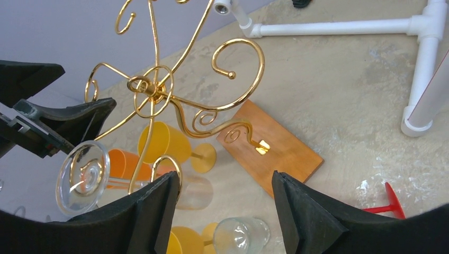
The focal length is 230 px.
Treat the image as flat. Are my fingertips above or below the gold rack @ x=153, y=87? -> Below
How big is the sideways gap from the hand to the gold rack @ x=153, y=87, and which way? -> Left: 7.1 centimeters
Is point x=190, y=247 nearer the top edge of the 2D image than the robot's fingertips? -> No
